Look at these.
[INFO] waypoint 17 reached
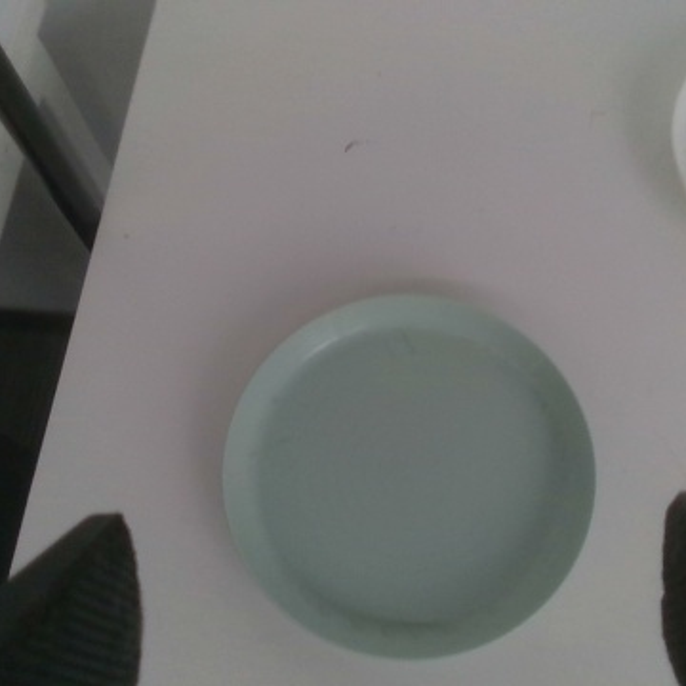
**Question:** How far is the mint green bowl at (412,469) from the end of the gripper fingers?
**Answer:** 32.9 cm

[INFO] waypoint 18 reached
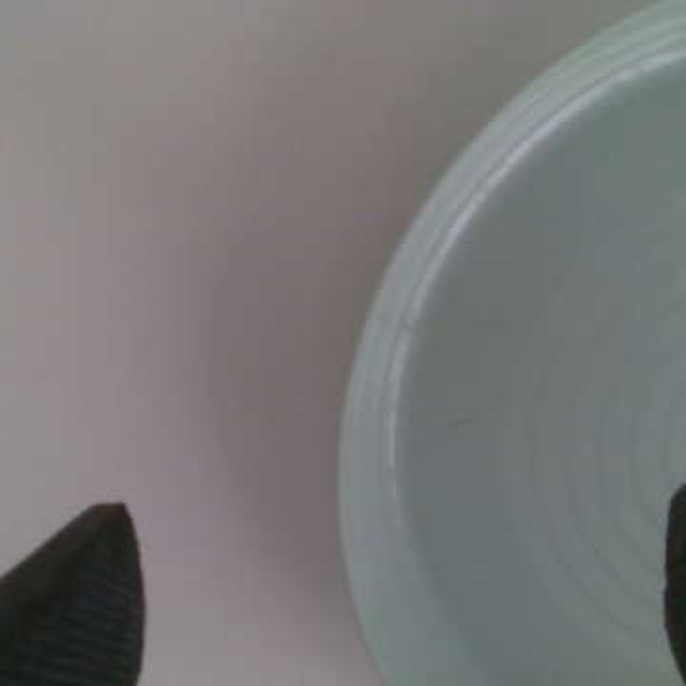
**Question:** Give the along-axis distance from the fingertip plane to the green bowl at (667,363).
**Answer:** 7.0 cm

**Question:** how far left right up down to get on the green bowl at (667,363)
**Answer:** right by 5.7 cm, then up by 0.2 cm

